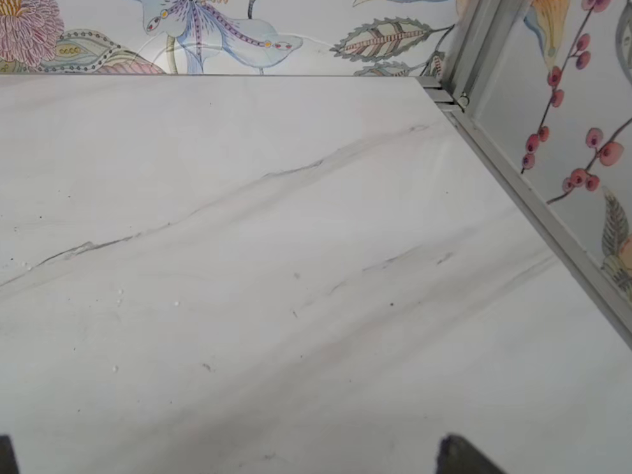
[request] Identify whichever of point (x=382, y=309) and point (x=289, y=104) lies farther from the camera. Tell me briefly.
[reply] It's point (x=289, y=104).
[request] depth of point (x=398, y=388)
No need to be exact. Tell me briefly.
[reply] It's about 217 millimeters away.
[request] At what distance from the camera does point (x=412, y=74) appear? No need to be exact. Tell me briefly.
[reply] I'd say 508 millimeters.
[request] How far away does point (x=358, y=2) sit from the point where this was shot? No need to be exact. Tell me briefly.
[reply] The camera is 448 millimeters from point (x=358, y=2).
[request] From the camera, how far is point (x=579, y=254)? No need to be exact. Tell me briefly.
[reply] Looks like 386 millimeters.
